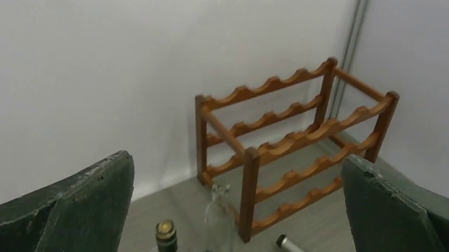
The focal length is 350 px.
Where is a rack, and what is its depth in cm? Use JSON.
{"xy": [250, 158], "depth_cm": 63.8}
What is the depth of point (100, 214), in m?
0.114
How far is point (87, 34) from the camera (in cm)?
62.9
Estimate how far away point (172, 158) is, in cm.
90.4
